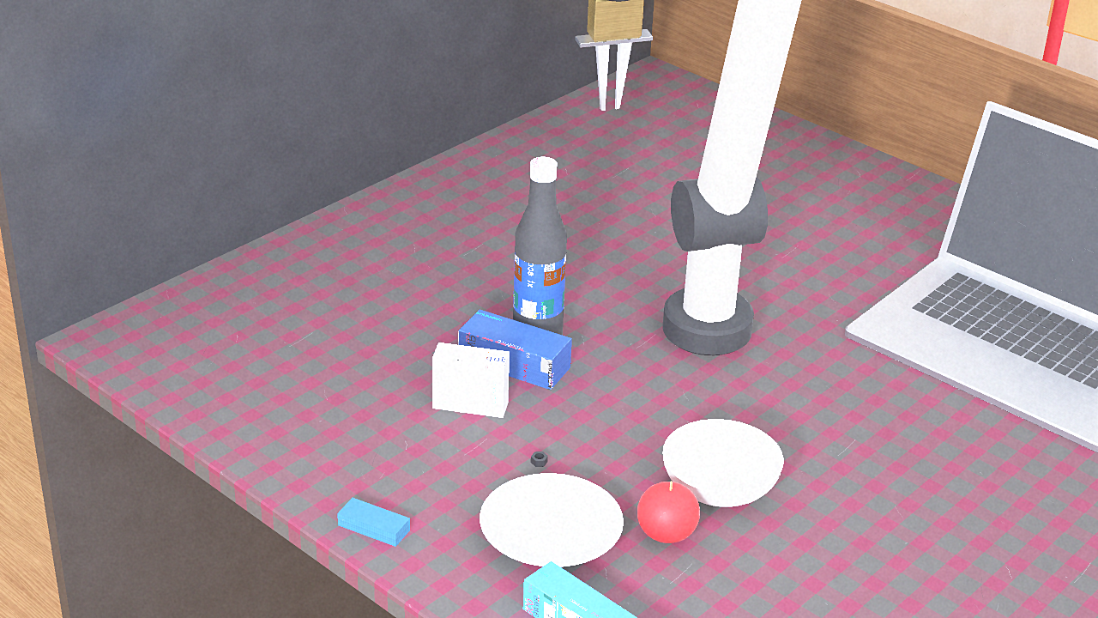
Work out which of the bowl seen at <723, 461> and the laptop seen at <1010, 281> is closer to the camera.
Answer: The bowl, it seems.
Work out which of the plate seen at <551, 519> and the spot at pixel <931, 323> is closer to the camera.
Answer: The plate seen at <551, 519>, it seems.
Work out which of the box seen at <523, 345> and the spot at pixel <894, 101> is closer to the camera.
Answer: The box seen at <523, 345>, it seems.
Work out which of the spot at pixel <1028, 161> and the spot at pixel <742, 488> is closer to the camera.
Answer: The spot at pixel <742, 488>, it seems.
